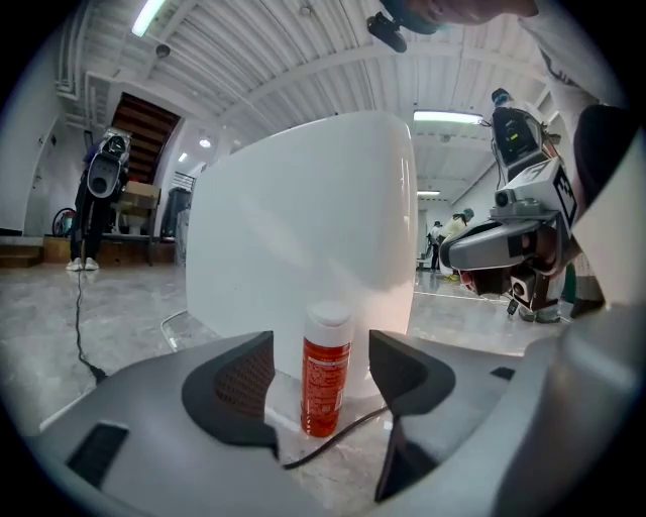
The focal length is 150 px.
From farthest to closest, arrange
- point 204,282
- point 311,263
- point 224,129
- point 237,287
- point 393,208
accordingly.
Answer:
point 224,129 > point 204,282 > point 237,287 > point 311,263 > point 393,208

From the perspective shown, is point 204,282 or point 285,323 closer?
point 285,323

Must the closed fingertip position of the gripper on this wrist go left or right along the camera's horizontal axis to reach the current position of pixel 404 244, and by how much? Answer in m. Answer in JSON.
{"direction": "right", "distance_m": 0.131}

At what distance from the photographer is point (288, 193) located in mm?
293

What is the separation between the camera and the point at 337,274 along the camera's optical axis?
252 millimetres

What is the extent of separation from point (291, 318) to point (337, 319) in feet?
0.548

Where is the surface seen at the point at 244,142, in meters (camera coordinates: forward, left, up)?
(2.867, 1.816, 2.715)

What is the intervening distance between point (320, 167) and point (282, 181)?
0.295ft

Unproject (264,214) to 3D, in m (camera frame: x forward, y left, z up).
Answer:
(0.316, 0.124, 0.094)

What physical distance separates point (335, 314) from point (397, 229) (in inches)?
6.61

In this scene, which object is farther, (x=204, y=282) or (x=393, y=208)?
(x=204, y=282)

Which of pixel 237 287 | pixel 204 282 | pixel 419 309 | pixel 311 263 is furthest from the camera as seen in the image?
pixel 419 309

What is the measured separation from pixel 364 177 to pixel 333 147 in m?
0.092

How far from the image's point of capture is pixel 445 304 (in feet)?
2.914

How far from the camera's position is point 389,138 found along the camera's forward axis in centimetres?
22.2

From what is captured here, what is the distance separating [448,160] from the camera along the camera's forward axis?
2878 millimetres

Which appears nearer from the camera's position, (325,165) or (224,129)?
(325,165)

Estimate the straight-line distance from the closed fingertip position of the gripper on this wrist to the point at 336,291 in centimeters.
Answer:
14.4

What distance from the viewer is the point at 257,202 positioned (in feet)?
1.071

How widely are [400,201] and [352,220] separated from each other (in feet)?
0.286

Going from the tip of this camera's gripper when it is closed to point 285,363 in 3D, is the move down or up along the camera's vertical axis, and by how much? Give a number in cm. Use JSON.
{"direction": "down", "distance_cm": 18.3}

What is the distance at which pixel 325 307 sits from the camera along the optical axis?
0.560 feet

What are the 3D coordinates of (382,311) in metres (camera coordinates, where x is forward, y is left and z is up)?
(0.236, -0.101, -0.091)

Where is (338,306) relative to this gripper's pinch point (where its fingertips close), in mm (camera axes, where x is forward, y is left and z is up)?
(64, -12, -5)

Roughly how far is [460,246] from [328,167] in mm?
249

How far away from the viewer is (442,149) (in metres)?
2.599

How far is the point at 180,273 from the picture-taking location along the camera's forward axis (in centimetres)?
122.9
